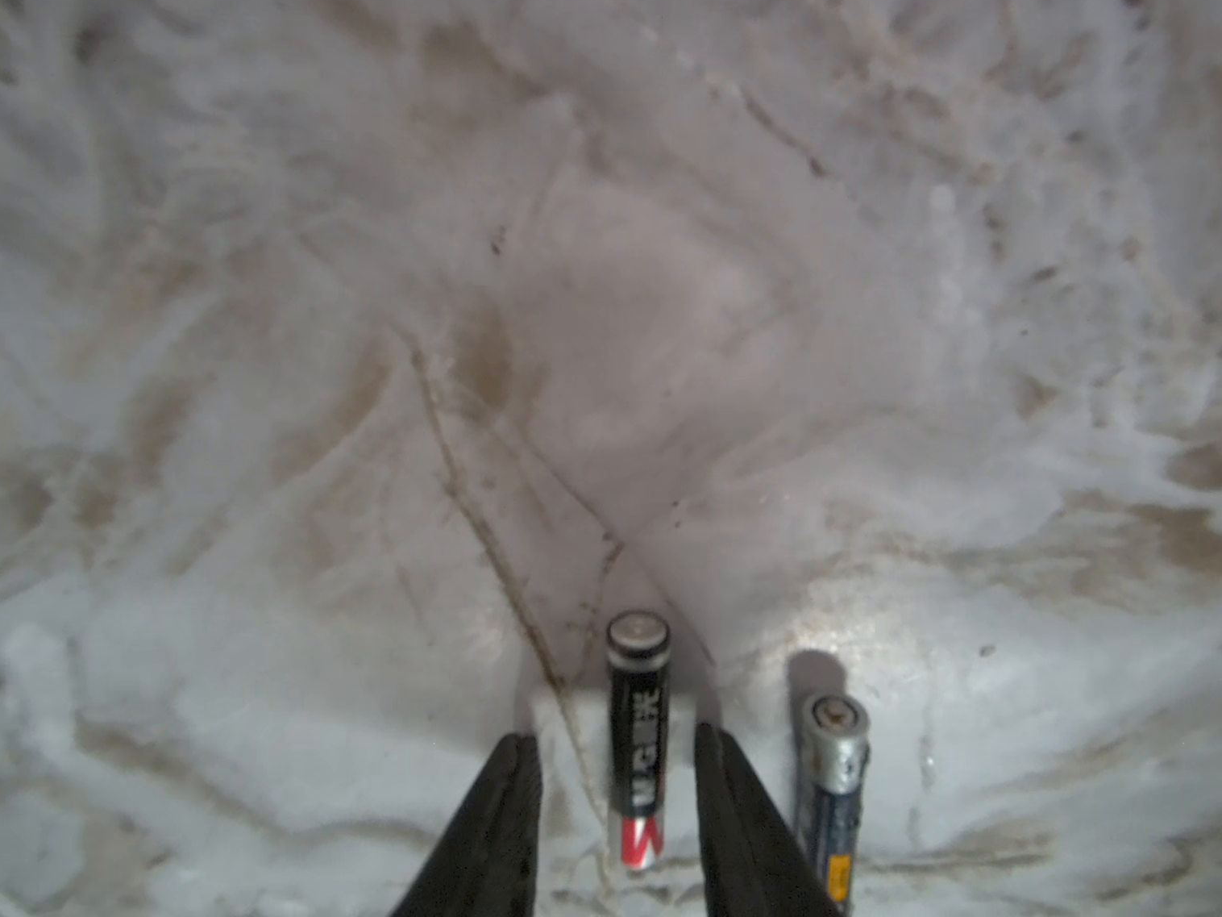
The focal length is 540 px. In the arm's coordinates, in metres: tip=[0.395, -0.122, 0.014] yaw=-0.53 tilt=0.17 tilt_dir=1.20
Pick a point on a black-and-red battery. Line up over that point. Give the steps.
Black-and-red battery: at (633, 727)
Going straight down, the gripper lands at: (620, 760)
Gap right in the image ≈ 0.003 m
Gap up in the image ≈ 0.013 m
Image right, in the arm's axes = (cos(yaw), sin(yaw)) = (cos(-0.53), sin(-0.53)) = (0.863, -0.506)
Image up, in the arm's axes = (-sin(yaw), cos(yaw)) = (0.506, 0.863)
Move = gap right × image right + gap up × image up = 0.003 × (0.863, -0.506) + 0.013 × (0.506, 0.863) = (0.009, 0.010) m
New position = tip + move = (0.395, -0.122) + (0.009, 0.010) = (0.404, -0.112) m
Distance to move = √(0.009² + 0.010²) = 0.013 m
Lined up already (within 0.02 m)? 0.013 < 0.02, so yes
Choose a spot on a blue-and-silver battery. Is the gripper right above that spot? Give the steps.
Blue-and-silver battery: at (833, 780)
Going straight down, the gripper lands at: (620, 760)
Gap right in the image ≈ 0.034 m
Gap up in the image ≈ 0.003 m
Image right, in the arm's axes = (cos(yaw), sin(yaw)) = (cos(-0.53), sin(-0.53)) = (0.863, -0.506)
Image up, in the arm's axes = (-sin(yaw), cos(yaw)) = (0.506, 0.863)
Move = gap right × image right + gap up × image up = 0.034 × (0.863, -0.506) + 0.003 × (0.506, 0.863) = (0.031, -0.015) m
New position = tip + move = (0.395, -0.122) + (0.031, -0.015) = (0.426, -0.137) m
Distance to move = √(0.031² + (-0.015)²) = 0.034 m
Lined up (within 0.02 m)? 0.034 ≥ 0.02, so no
